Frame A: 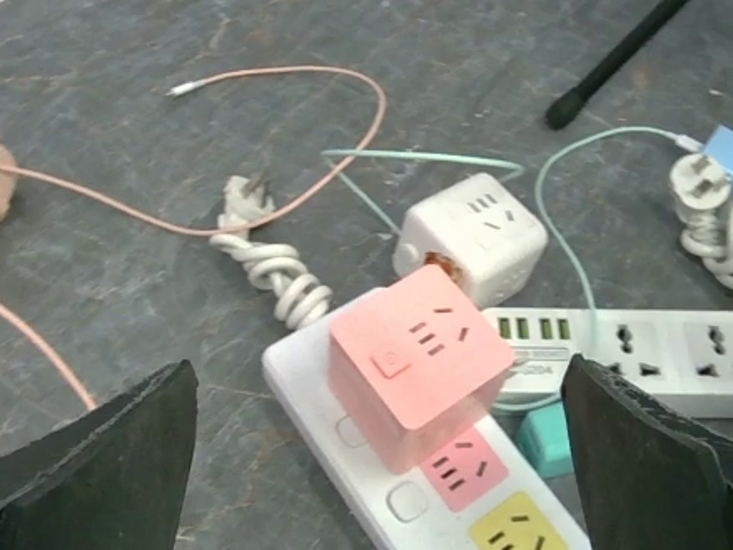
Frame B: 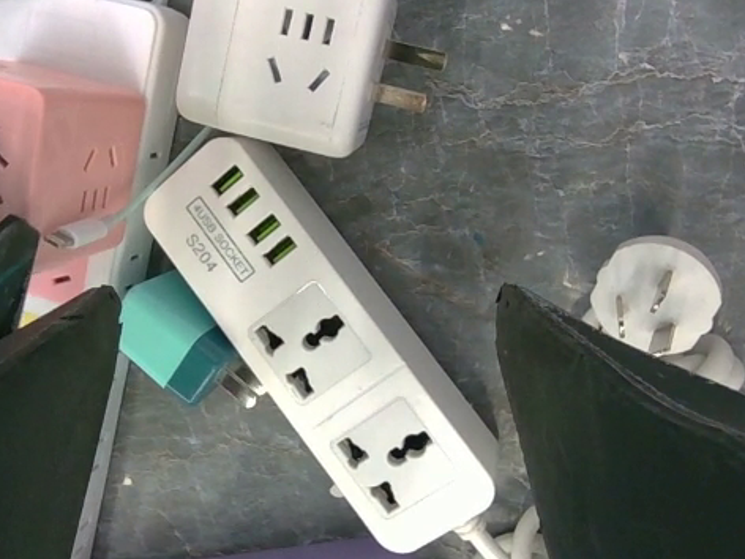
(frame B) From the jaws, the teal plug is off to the left as seen in the photo.
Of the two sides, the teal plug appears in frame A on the right.
